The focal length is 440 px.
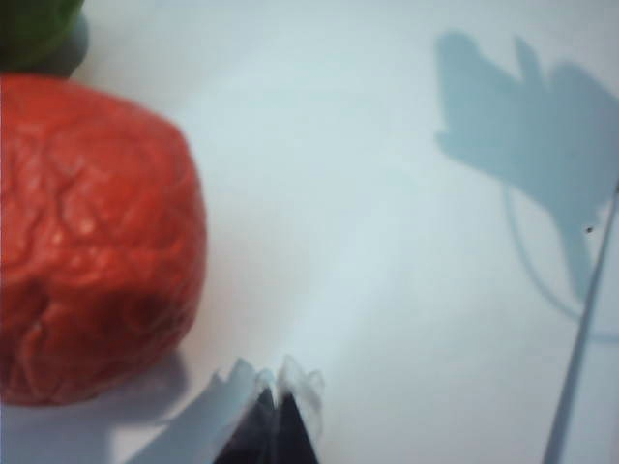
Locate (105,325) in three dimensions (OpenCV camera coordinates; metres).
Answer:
(-0.039, 0.017, 0.081)

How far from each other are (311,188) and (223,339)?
2.91 inches

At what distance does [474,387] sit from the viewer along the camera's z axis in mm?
179

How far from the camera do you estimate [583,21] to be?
1.217ft

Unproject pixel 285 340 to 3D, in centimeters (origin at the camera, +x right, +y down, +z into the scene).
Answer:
(-1.1, 3.8, 15.6)

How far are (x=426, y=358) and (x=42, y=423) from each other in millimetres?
131

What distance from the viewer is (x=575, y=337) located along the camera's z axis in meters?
0.218

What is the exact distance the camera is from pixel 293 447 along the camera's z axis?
0.079 metres

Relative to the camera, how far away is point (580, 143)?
0.946 feet

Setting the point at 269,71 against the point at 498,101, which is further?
the point at 498,101

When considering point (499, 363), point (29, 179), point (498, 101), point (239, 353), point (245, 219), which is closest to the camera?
point (29, 179)

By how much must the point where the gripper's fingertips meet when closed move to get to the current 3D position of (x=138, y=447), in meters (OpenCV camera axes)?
(-0.042, 0.023, 0.031)

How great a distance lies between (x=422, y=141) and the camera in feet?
0.746

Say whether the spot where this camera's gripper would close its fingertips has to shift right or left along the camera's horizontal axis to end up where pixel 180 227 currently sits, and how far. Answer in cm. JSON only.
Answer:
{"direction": "left", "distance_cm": 1.9}

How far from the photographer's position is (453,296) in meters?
0.194

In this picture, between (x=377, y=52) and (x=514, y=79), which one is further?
(x=514, y=79)

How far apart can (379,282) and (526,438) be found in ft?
0.283

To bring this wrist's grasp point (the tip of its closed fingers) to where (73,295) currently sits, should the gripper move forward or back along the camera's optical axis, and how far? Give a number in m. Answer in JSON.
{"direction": "back", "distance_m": 0.019}

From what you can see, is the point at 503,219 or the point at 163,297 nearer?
the point at 163,297

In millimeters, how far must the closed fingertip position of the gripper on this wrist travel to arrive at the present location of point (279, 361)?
57

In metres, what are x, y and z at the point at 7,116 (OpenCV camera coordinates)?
(-0.058, -0.022, 0.082)

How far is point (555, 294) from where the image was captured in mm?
221

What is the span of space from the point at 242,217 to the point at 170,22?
96mm

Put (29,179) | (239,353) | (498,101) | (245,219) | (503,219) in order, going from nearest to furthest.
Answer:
(29,179) < (239,353) < (245,219) < (503,219) < (498,101)

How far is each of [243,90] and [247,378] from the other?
12.1 centimetres

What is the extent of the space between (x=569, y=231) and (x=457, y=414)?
134mm

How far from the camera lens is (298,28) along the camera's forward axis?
22.4cm
